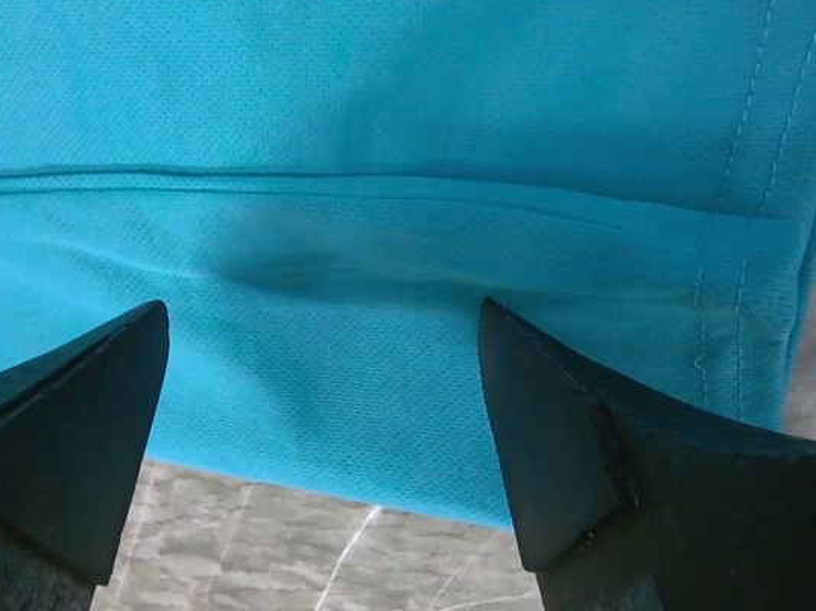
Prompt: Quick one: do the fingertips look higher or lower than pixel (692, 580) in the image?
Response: Higher

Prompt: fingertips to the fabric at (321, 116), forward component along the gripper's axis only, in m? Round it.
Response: 0.03

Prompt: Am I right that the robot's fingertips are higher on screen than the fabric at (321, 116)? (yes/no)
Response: No

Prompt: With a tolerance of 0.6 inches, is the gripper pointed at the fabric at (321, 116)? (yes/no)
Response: No

